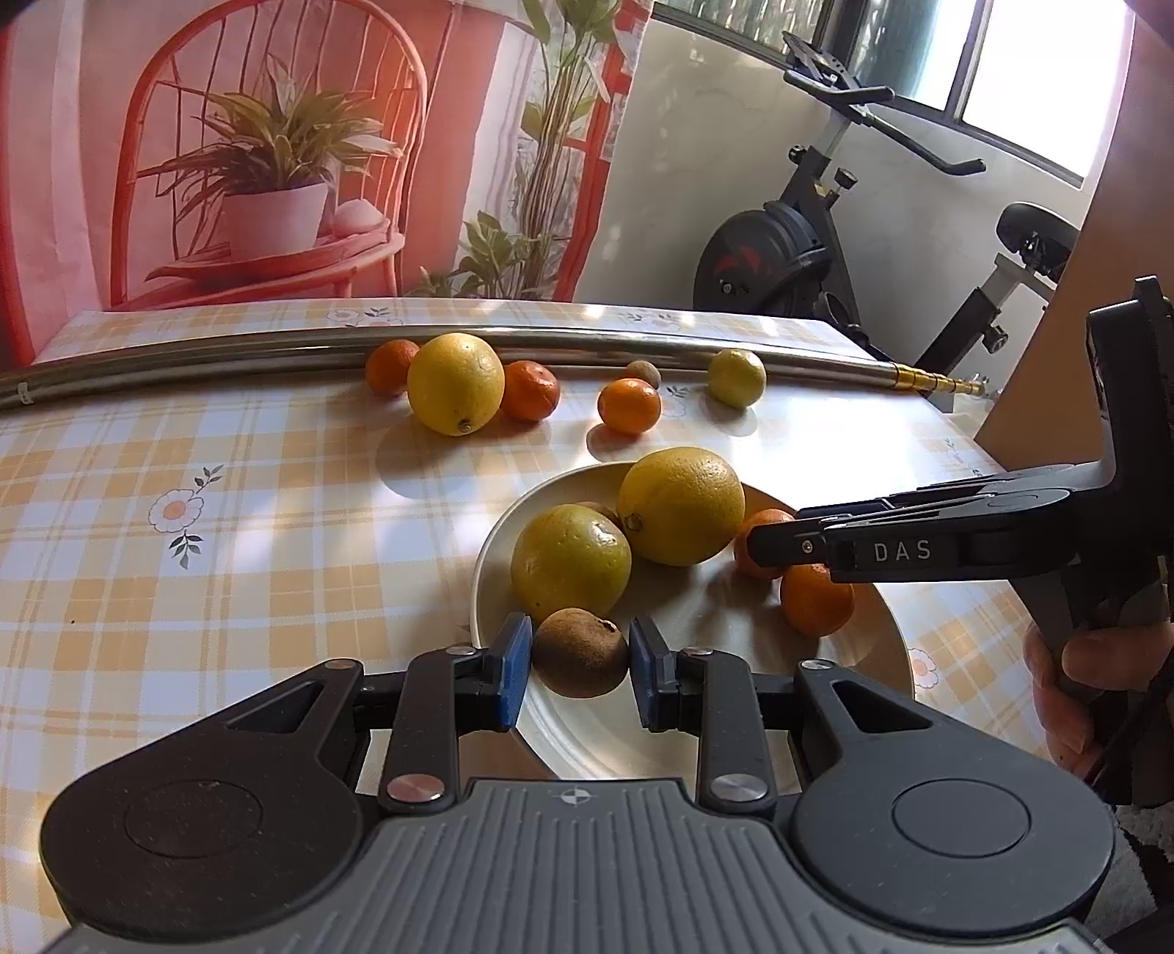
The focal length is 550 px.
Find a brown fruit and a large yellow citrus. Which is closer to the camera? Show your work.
Brown fruit: at (580, 650), depth: about 13.3 cm
Large yellow citrus: at (454, 376), depth: about 27.4 cm
Depths: 13.3 < 27.4
Closer: brown fruit
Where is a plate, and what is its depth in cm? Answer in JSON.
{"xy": [706, 604], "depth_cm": 24.6}
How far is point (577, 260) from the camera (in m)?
1.07
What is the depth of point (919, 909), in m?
0.03
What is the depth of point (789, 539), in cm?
19.9
